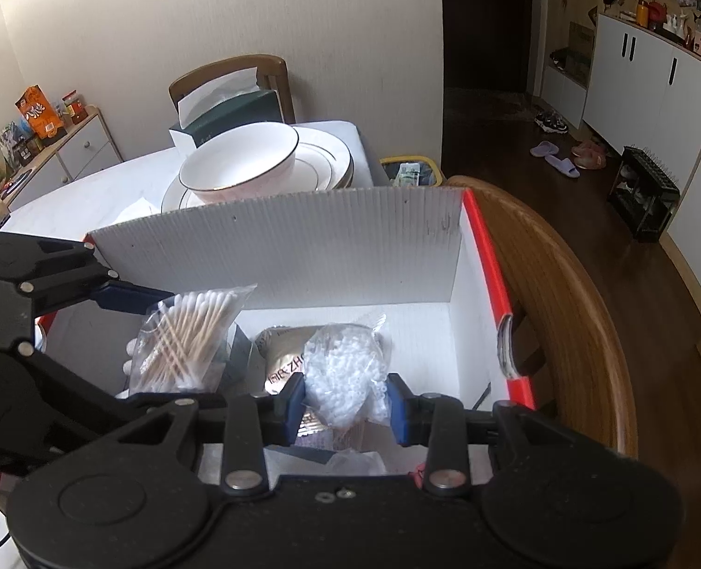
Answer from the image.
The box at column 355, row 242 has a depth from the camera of 22.3 centimetres.
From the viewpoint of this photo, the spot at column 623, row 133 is 136.3 centimetres away.
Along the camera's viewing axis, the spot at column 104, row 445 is 5.4 centimetres out.
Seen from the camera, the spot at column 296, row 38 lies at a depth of 90.3 centimetres.
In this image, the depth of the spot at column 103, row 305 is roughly 16.3 centimetres.
